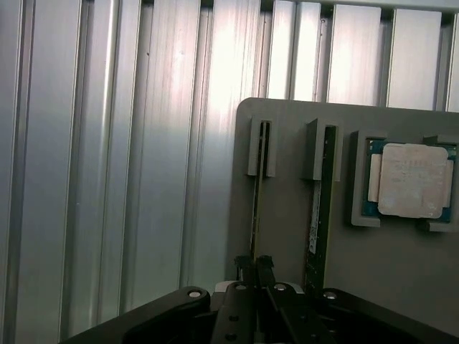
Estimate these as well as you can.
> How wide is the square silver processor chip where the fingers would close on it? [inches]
1.6 inches
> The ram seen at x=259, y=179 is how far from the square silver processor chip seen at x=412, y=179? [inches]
3.6 inches
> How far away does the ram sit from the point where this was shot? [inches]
6.8 inches
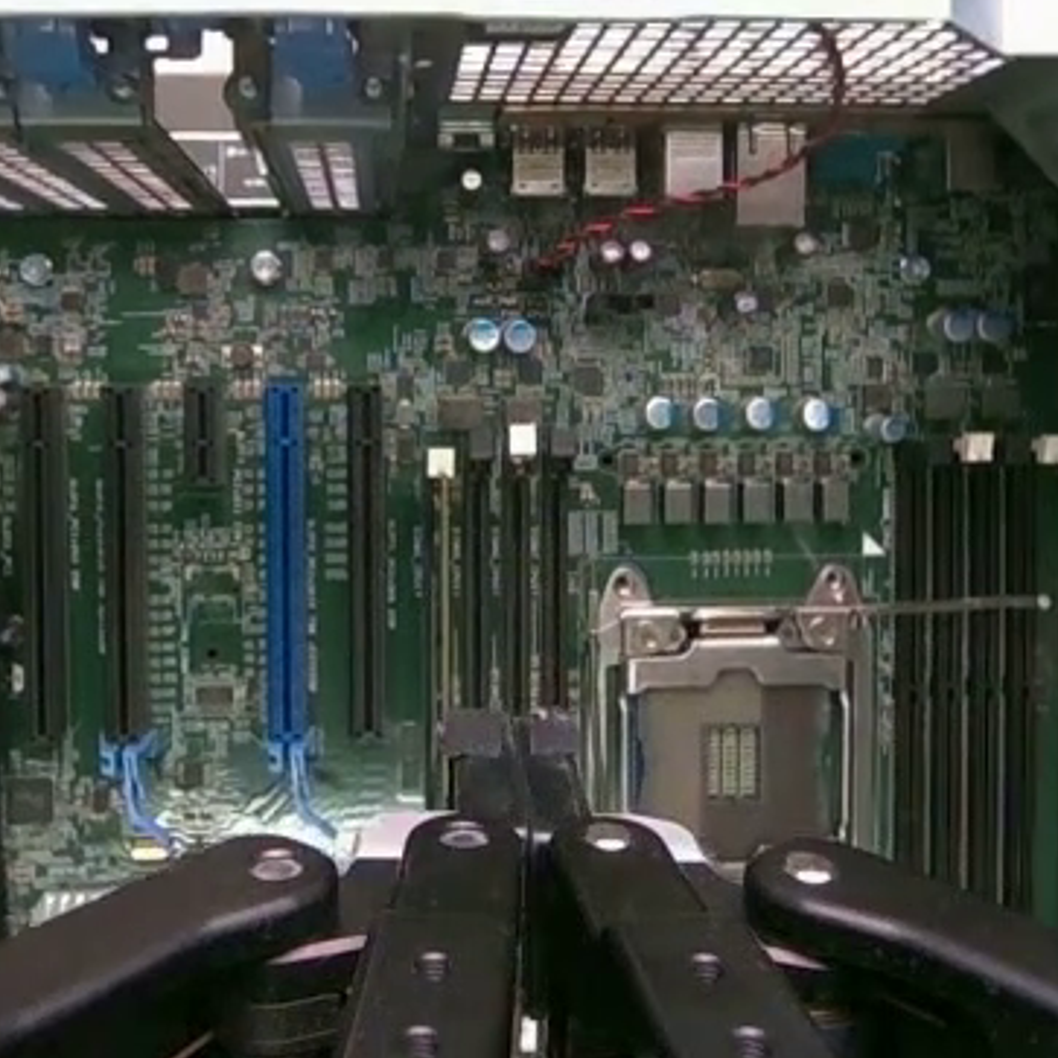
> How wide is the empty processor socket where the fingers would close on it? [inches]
2.0 inches
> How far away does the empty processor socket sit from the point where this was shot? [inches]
11.7 inches
